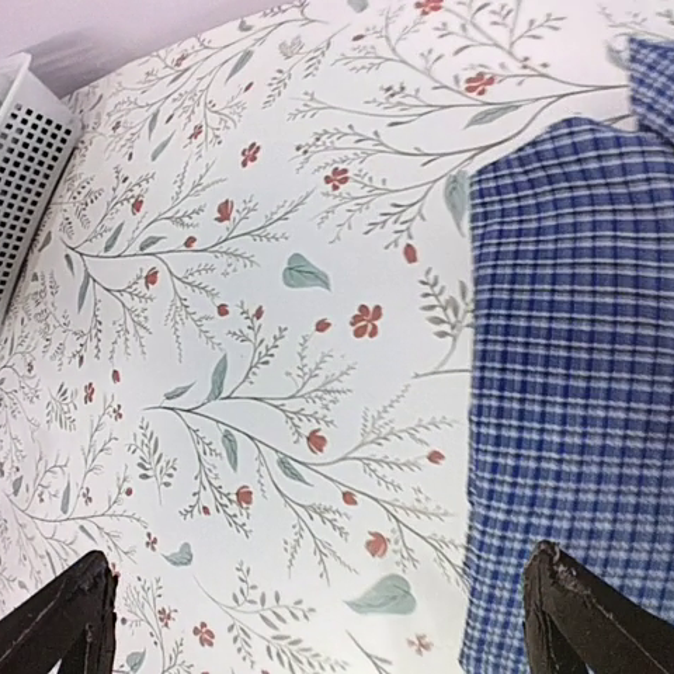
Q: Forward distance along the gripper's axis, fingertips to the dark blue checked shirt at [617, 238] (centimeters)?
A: 8.1 centimeters in the pointing direction.
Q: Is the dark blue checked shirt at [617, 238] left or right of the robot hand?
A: Right, as far as I can tell.
